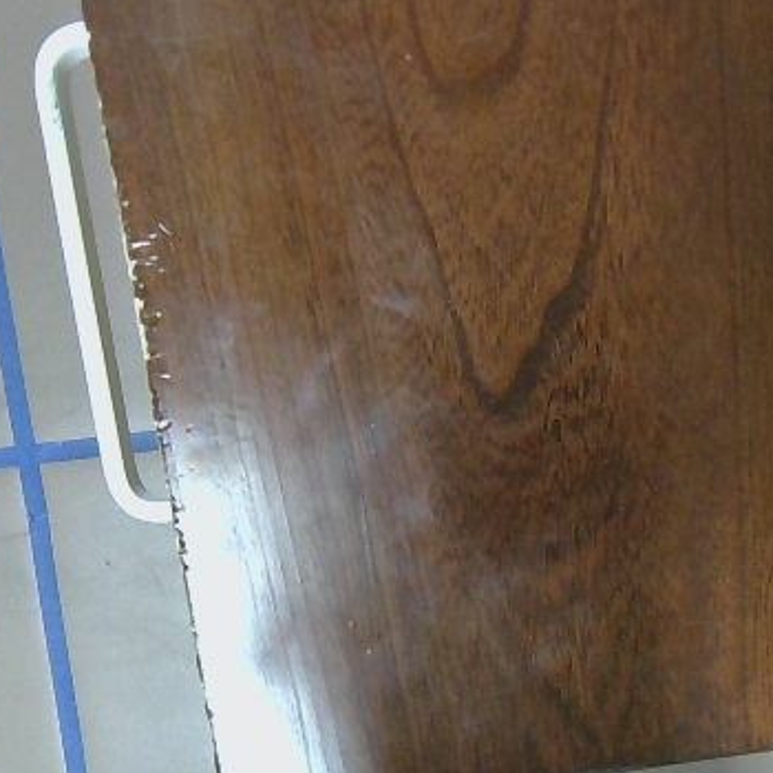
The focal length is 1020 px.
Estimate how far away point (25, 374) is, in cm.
50.1
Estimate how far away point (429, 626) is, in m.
0.306
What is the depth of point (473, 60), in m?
0.286
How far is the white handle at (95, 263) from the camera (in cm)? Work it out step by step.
Actual size ≈ 16.2 cm
Edge pixels: (55, 32), (141, 519)
Size in pixels = √((141 - 55)² + (519 - 32)²) = 495 px
Depth = focal length × actual size / size in pixels = 1020 × 16.2 / 495 = 33.4 cm
